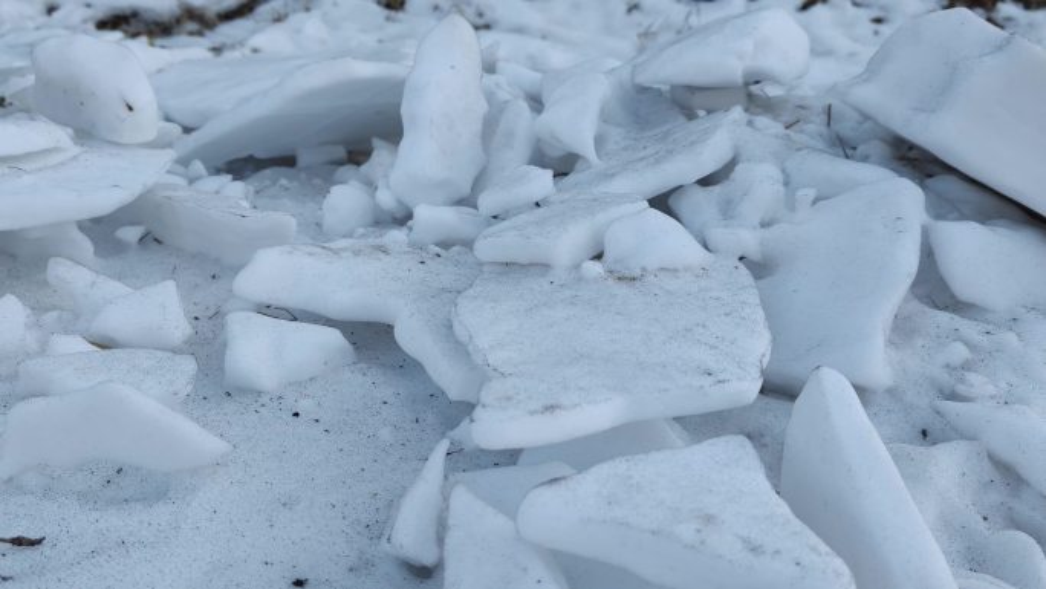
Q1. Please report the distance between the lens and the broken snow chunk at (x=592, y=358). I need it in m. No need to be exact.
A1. Its depth is about 1.37 m.

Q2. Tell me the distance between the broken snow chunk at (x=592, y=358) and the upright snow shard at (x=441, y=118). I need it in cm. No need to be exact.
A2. I get 51 cm.

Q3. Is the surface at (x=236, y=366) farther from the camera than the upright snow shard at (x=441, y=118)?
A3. no

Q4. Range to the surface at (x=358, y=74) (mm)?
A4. About 1837 mm from the camera.

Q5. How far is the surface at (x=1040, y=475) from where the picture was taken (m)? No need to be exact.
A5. About 1.39 m.

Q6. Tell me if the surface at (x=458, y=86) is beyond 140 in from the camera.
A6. no

